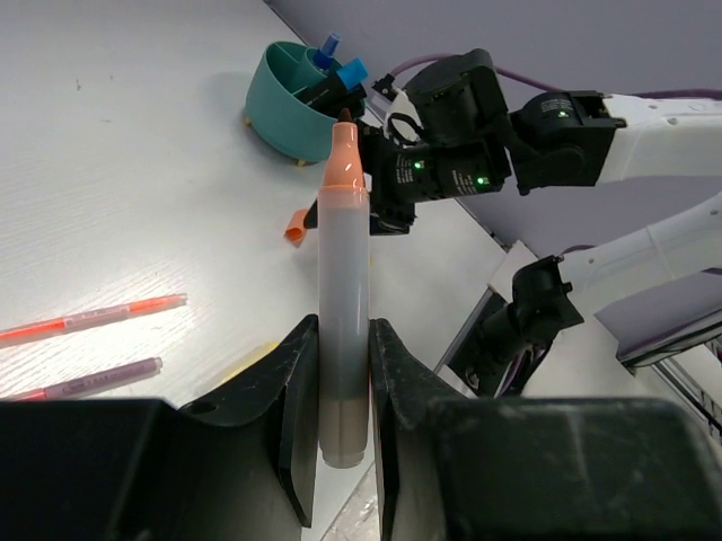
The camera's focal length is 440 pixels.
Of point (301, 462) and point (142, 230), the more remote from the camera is point (142, 230).
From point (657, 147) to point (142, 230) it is 0.46 m.
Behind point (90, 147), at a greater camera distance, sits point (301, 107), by 0.08 m.
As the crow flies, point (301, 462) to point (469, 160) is 0.36 m.
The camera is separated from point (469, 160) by 0.39 m.
